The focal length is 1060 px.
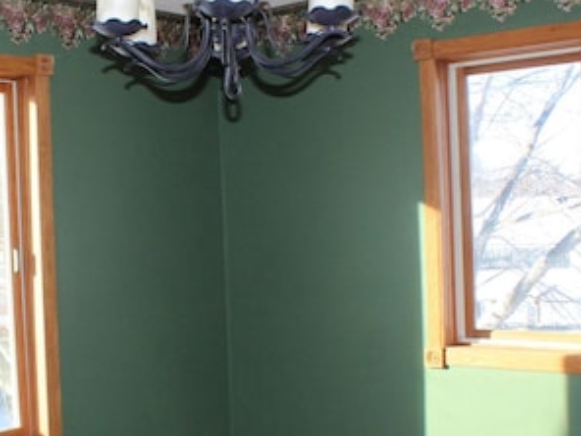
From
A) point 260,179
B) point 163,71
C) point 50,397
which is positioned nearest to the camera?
point 163,71

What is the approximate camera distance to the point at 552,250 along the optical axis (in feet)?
13.8

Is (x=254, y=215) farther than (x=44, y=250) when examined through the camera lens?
Yes

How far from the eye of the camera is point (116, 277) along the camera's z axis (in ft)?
14.4

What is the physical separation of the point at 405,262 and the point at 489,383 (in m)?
0.58

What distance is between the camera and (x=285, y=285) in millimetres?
4752

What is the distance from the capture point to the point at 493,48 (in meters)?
4.18

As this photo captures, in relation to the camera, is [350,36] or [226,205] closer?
[350,36]

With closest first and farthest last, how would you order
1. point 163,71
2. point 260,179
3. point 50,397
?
point 163,71
point 50,397
point 260,179

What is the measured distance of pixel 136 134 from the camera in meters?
4.51

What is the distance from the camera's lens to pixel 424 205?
434 centimetres

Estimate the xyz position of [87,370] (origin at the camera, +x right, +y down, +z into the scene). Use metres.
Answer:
(-0.82, 0.62, 4.24)

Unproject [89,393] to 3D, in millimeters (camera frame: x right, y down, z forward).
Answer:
(-814, 713, 4247)

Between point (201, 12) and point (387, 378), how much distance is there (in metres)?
2.63

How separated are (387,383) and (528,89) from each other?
1307mm

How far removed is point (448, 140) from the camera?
436 cm

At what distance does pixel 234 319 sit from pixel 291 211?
23.3 inches

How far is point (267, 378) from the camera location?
4814 mm

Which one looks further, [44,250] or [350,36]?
[44,250]

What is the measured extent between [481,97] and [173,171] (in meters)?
1.34

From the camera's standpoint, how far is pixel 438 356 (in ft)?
14.1

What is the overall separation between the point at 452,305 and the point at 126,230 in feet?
4.51

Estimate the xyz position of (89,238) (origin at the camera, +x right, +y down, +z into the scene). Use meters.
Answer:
(-0.82, 0.08, 4.29)
